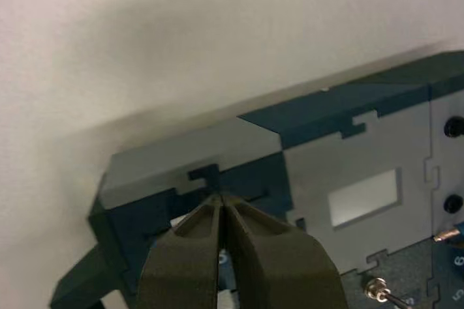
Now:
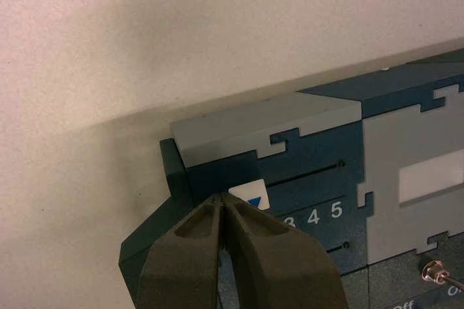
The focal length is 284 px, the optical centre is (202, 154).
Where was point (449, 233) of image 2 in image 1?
[388, 251]
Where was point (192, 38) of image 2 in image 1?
[130, 70]
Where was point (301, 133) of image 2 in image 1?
[221, 168]
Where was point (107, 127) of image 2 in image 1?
[52, 161]
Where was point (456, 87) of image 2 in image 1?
[374, 112]
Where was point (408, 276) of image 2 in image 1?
[352, 294]
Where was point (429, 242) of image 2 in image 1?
[368, 261]
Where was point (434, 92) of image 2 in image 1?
[353, 119]
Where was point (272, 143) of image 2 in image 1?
[191, 179]
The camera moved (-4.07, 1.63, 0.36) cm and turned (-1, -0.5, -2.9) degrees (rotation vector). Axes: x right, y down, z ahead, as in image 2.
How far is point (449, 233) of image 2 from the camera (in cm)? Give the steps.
In image 1: (388, 251)
Lens distortion: small
Without the rotation = (388, 251) rotated by (1, 0.5, 2.9) degrees = (385, 255)
Disparity in x = 385 - 449 = -64 px
Pixels from centre = 385 - 202 = 183 px
Depth = (focal length * move right - pixels from centre * move ahead) / disparity = (284 * (-4.07) - 183 * 0.36) / (-64) = (-1155.88 - 65.88) / (-64) = -1221.76 / (-64) = 19.1 cm
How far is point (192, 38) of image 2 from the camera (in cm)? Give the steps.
In image 1: (130, 70)
Lens distortion: small
Without the rotation = (130, 70) rotated by (1, 0.5, 2.9) degrees = (137, 61)
Disparity in x = 137 - 192 = -55 px
Pixels from centre = 137 - 202 = -65 px
Depth = (focal length * move right - pixels from centre * move ahead) / disparity = (284 * (-4.07) - (-65) * 0.36) / (-55) = (-1155.88 - (-23.4)) / (-55) = -1132.48 / (-55) = 20.6 cm
